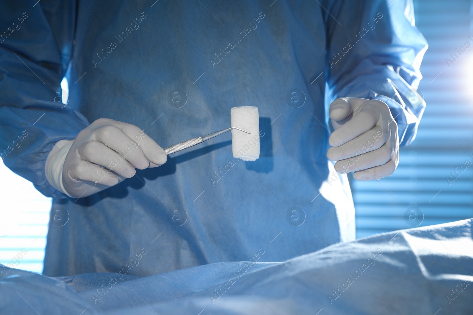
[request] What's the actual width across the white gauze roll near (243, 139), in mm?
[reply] It's about 33 mm across.
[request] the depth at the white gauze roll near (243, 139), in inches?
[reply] Depth: 19.0 in.
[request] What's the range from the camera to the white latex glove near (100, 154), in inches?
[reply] Approximately 19.0 in.
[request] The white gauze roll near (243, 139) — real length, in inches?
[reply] I make the white gauze roll near (243, 139) about 2.6 in.
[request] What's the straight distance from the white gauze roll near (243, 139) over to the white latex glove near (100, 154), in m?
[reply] ~0.175 m
